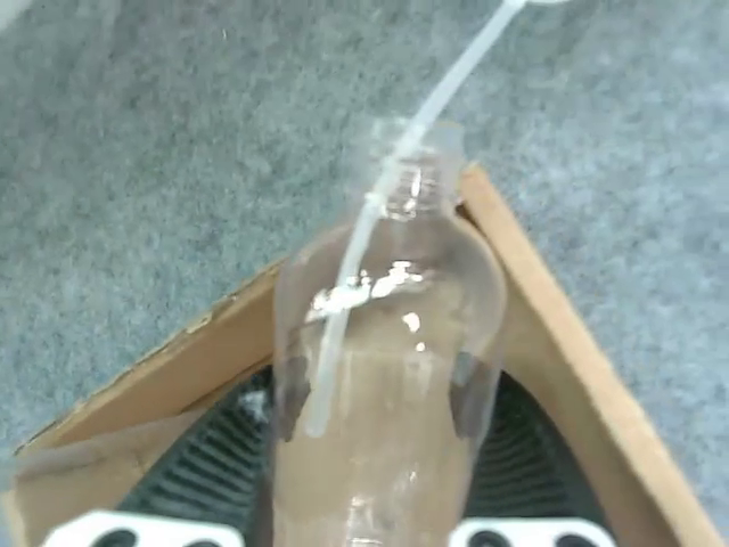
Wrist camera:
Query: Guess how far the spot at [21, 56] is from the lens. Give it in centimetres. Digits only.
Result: 21.0
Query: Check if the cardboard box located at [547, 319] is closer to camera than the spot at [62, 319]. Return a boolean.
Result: True
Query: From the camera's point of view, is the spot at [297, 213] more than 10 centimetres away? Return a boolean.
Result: True
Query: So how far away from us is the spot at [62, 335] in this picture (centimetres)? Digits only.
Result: 19.4
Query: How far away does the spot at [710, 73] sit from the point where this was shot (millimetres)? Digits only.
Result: 113
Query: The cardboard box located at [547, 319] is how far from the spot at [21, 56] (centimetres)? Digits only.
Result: 23.5
